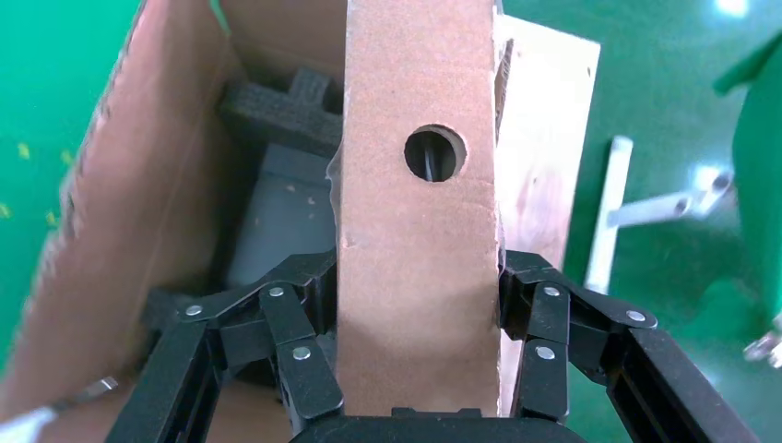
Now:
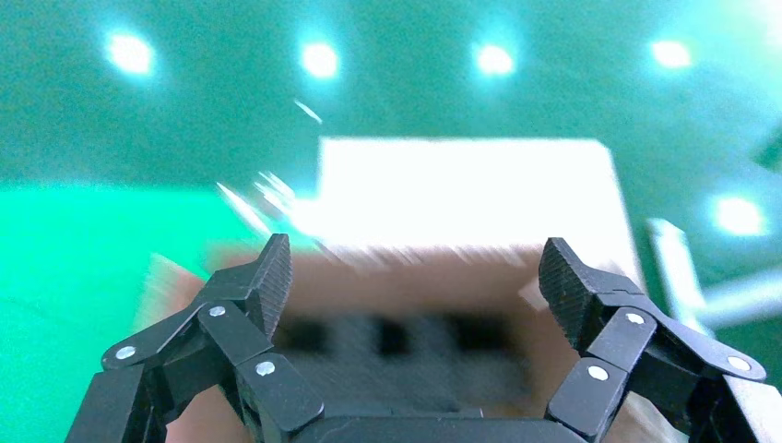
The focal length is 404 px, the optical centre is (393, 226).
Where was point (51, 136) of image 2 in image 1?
out of view
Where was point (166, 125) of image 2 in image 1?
out of view
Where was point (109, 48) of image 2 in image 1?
out of view
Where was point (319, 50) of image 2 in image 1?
out of view
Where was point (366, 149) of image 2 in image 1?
out of view
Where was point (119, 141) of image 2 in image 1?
out of view
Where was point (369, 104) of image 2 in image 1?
out of view
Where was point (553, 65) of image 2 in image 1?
out of view
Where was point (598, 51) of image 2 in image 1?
out of view
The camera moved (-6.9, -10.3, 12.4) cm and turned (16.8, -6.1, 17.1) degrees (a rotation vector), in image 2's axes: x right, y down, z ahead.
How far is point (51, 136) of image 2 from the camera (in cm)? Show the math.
In image 1: out of view, so can't triangulate
Depth by eye ~ 57.2 cm
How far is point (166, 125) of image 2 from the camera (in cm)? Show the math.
In image 1: out of view, so can't triangulate
Depth by eye ~ 57.3 cm
